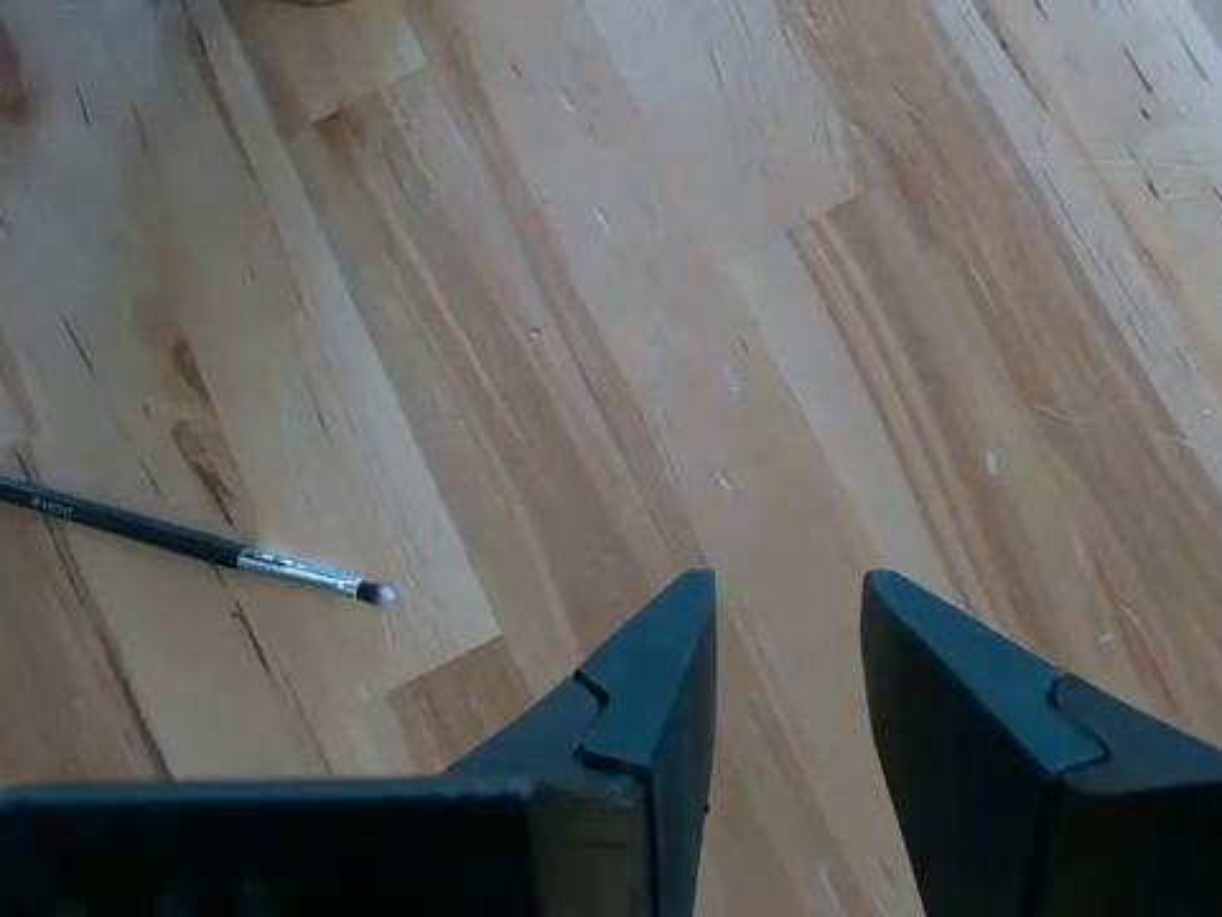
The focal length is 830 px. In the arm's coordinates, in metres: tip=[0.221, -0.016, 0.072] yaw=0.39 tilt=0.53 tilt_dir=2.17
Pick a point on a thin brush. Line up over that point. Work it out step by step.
Thin brush: pixel (189, 543)
Going straight down, the gripper lands at: (814, 598)
Gap right in the image: about -0.155 m
Gap up in the image: about 0.012 m
Image right, in the arm's axes = (cos(yaw), sin(yaw)) = (cos(0.39), sin(0.39)) = (0.925, 0.380)
Image up, in the arm's axes = (-sin(yaw), cos(yaw)) = (-0.380, 0.925)
Move = gap right * image right + gap up * image up = -0.155 * (0.925, 0.380) + 0.012 * (-0.380, 0.925) = (-0.148, -0.048) m
Goal = tip + move = (0.221, -0.016) + (-0.148, -0.048) = (0.073, -0.064) m
Distance to move = sqrt((-0.148)^2 + (-0.048)^2) = 0.156 m
Lined up before the move (within 0.02 m)? 0.156 >= 0.02, so no
